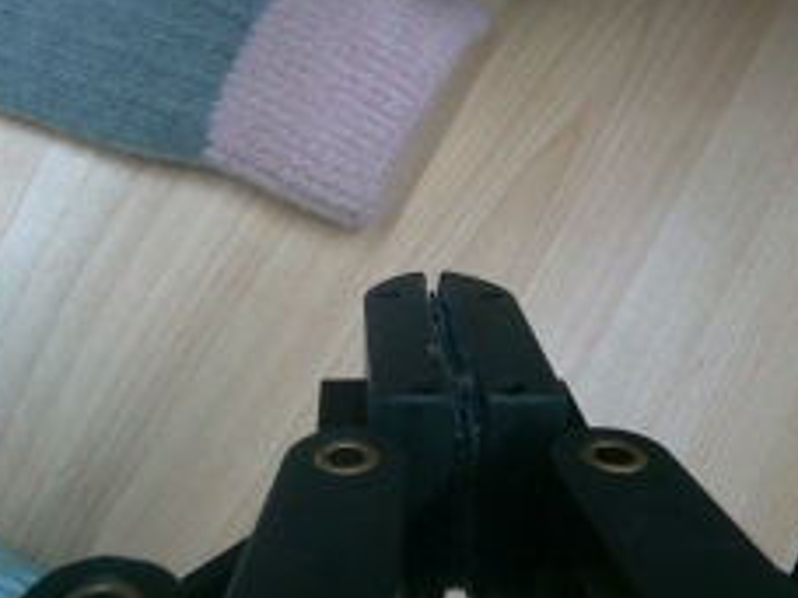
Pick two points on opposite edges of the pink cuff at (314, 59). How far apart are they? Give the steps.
Physical size ≈ 5.5 cm
Opposite edges: (253, 26), (425, 119)
Size in the image = √((425 − 253)² + (119 − 26)²) = 196 px
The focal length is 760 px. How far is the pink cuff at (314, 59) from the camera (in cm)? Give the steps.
Depth = focal length × physical size ÷ size in the image = 760 × 5.5 ÷ 196 = 21.3 cm
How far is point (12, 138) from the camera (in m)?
0.205
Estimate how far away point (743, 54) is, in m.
0.250
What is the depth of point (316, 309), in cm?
21.2
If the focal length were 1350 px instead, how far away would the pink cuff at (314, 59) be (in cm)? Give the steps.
Depth = focal length × physical size ÷ size in the image = 1350 × 5.5 ÷ 196 = 37.9 cm
